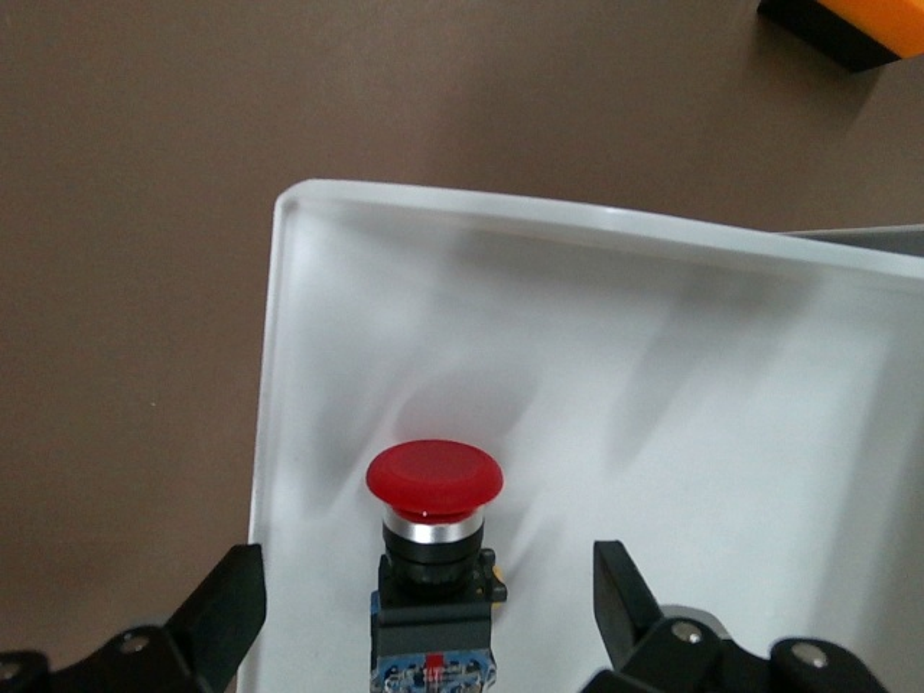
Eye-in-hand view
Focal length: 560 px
To line the gripper up with the red-capped button, it should move 0.1 inches right and 0.8 inches up.
